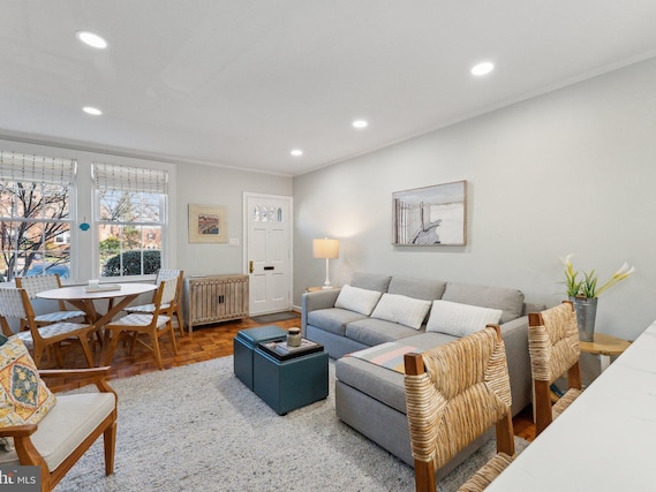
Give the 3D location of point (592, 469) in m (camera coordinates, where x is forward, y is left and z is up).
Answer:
(0.65, -0.54, -0.46)

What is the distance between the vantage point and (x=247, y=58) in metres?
2.18

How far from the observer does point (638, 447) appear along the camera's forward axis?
2.36ft

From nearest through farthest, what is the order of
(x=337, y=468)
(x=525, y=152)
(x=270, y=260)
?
1. (x=337, y=468)
2. (x=525, y=152)
3. (x=270, y=260)

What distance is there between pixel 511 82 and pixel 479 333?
2319 mm

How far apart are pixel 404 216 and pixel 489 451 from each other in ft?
8.08

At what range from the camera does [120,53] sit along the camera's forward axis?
214cm

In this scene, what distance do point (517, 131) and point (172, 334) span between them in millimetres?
4065

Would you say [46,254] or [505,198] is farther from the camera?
[46,254]

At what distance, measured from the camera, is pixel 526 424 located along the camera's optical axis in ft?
7.27

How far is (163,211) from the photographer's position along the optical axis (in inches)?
186

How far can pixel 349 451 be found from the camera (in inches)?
76.4

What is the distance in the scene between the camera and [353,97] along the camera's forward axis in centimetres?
276

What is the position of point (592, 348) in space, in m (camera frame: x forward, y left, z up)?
(2.00, -1.69, -0.66)

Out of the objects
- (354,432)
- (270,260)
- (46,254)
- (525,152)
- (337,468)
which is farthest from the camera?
(270,260)

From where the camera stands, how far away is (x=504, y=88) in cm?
258

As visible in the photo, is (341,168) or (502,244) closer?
(502,244)

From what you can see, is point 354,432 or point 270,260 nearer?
point 354,432

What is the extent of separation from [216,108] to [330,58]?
1.38 metres

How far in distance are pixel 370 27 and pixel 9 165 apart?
14.4ft

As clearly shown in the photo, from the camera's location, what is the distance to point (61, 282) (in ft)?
13.3

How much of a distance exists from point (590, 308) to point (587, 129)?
1.37 m

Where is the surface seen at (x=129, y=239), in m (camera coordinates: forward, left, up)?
(4.51, 2.83, 0.10)
